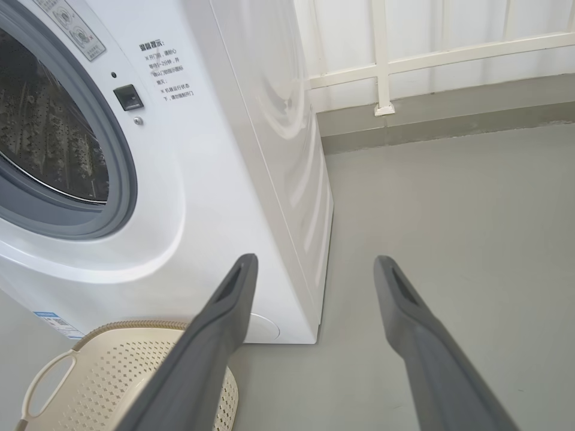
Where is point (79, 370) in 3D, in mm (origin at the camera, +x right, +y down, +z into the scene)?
(-339, 254, 495)

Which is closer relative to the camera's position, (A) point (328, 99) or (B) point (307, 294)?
(B) point (307, 294)

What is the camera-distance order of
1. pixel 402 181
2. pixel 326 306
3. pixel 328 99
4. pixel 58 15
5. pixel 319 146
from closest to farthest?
pixel 58 15
pixel 326 306
pixel 319 146
pixel 402 181
pixel 328 99

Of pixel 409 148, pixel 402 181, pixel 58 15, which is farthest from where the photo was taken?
pixel 409 148

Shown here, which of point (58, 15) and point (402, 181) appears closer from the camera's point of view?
point (58, 15)

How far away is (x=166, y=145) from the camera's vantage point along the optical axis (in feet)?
1.02

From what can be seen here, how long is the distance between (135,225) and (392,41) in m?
0.97

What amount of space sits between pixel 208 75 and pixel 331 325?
18.07 inches

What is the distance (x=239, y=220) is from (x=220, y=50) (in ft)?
0.56

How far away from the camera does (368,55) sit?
98.8 centimetres

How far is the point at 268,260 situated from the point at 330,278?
11.42 inches

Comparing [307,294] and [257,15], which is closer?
[257,15]

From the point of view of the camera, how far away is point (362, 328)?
51.9 cm

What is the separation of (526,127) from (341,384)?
0.95 metres

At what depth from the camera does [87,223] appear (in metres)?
0.42

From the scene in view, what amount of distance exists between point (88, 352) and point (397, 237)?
63.2 centimetres

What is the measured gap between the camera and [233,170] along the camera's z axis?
29.7 centimetres

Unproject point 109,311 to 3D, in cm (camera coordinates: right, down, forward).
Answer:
(-31.7, 17.3, 54.6)

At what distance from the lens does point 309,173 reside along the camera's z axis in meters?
0.55

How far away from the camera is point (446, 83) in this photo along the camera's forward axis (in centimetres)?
106.4

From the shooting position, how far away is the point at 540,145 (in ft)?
2.58

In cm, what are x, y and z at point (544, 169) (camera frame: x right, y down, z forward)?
(66.2, -11.8, 70.8)

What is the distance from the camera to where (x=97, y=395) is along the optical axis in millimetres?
505
